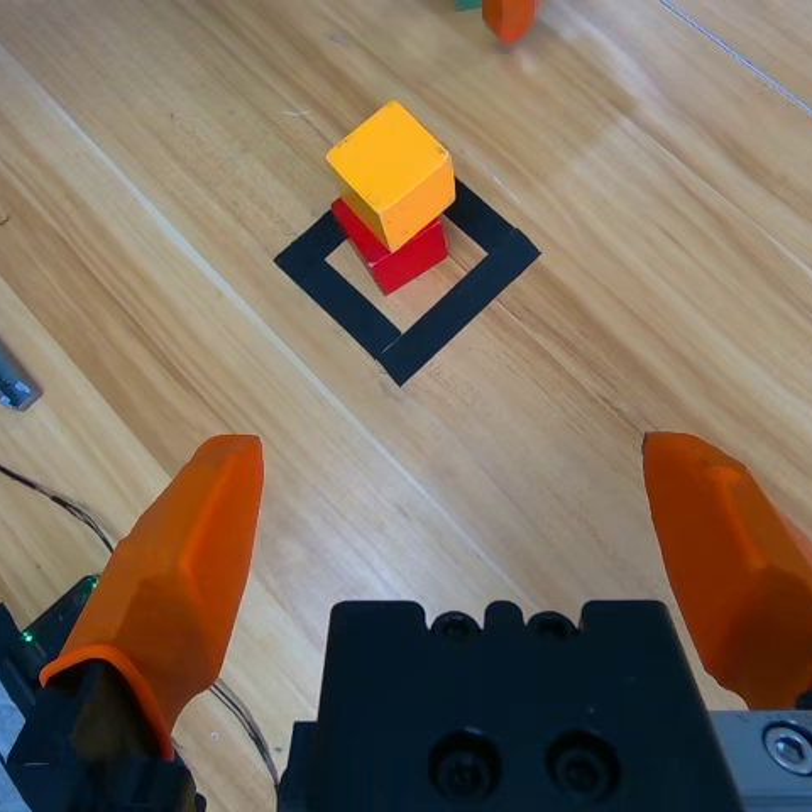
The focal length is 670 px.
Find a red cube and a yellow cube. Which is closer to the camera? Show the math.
Red cube: at (400, 266), depth ≈ 32.9 cm
Yellow cube: at (396, 173), depth ≈ 27.7 cm
Depths: 27.7 < 32.9
Answer: yellow cube
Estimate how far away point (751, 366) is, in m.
0.326
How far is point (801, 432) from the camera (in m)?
0.318
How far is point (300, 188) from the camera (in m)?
0.369
